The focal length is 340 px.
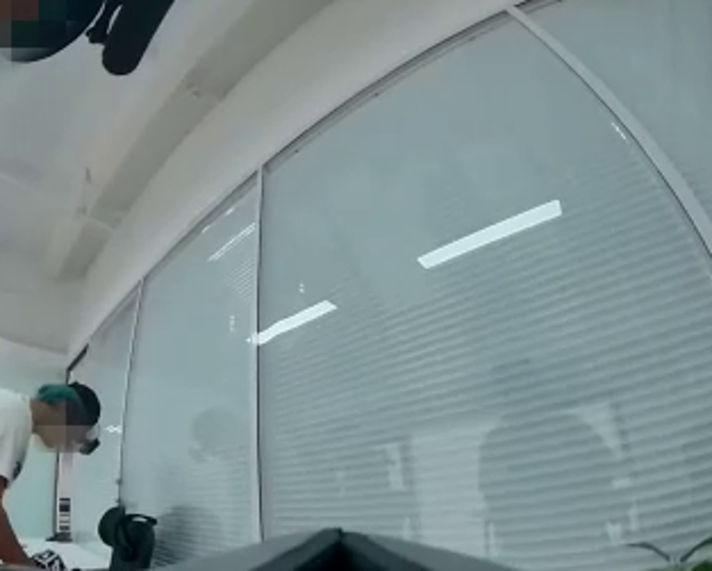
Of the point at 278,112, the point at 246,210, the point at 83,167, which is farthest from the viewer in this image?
the point at 83,167

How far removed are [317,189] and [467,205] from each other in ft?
1.754

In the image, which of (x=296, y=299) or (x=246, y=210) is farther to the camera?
(x=246, y=210)

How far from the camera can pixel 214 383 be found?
1069 millimetres

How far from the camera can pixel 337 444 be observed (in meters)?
0.715

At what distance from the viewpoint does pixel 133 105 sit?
6.558 feet

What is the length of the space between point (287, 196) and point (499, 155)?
718 millimetres

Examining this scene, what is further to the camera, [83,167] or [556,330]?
[83,167]

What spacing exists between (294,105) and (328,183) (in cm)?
65.5

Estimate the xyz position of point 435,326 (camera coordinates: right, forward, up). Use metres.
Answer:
(0.166, 0.703, -0.082)

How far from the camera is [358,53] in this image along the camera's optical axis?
1.404 meters

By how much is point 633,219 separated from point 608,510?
0.517 metres

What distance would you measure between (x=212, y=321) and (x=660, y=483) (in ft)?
4.354

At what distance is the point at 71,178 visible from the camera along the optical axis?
2.308 metres

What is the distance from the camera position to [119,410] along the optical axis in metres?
1.520

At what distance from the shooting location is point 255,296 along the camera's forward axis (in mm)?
1103

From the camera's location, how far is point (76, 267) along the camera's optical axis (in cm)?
300.4

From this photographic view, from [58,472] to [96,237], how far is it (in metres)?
2.219

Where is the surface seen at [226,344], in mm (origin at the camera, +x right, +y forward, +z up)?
(-440, 1106, -189)

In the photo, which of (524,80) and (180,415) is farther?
(180,415)

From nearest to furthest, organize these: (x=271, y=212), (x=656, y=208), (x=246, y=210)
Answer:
(x=656, y=208) → (x=271, y=212) → (x=246, y=210)

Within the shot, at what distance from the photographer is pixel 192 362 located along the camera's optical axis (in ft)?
3.945

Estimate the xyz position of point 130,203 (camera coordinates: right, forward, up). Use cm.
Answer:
(-187.0, 264.3, 76.5)
